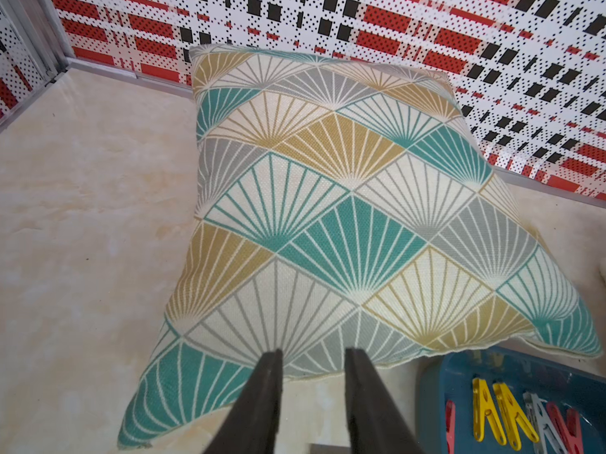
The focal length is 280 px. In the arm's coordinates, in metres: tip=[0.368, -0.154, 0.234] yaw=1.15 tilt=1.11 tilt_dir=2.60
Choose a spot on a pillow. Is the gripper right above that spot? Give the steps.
Pillow: at (340, 201)
Going straight down, the gripper lands at: (258, 403)
Error right in the image: about 0.039 m
Error up in the image: about 0.117 m
Image right, in the arm's axes = (cos(yaw), sin(yaw)) = (cos(1.15), sin(1.15)) = (0.408, 0.913)
Image up, in the arm's axes = (-sin(yaw), cos(yaw)) = (-0.913, 0.408)
Move = error right * image right + error up * image up = 0.039 * (0.408, 0.913) + 0.117 * (-0.913, 0.408) = (-0.091, 0.083) m
Goal = tip + move = (0.368, -0.154) + (-0.091, 0.083) = (0.277, -0.071) m
Distance to move = sqrt((-0.091)^2 + 0.083^2) = 0.123 m
Lined up (within 0.02 m)? 0.123 >= 0.02, so no
